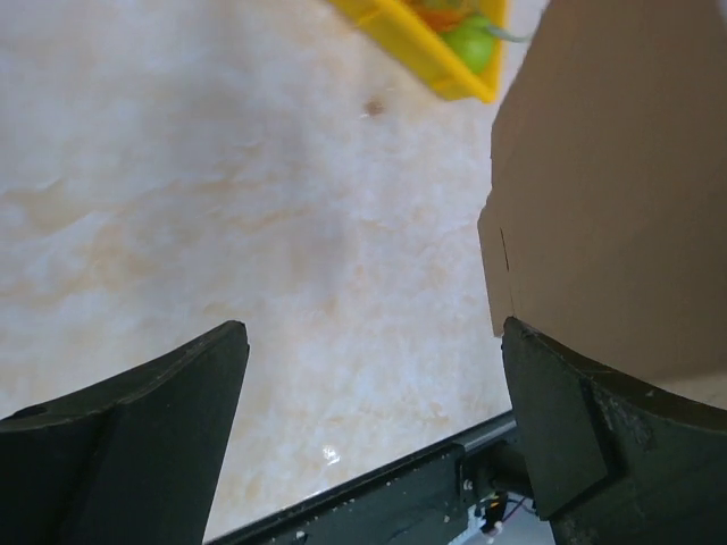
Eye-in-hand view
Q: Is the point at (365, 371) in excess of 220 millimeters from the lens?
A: yes
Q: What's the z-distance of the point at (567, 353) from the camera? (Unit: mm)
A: 109 millimeters
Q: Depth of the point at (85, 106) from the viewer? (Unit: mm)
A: 268 millimeters
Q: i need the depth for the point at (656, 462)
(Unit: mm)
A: 67 millimeters
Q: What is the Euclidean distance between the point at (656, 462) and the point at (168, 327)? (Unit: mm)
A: 303 millimeters
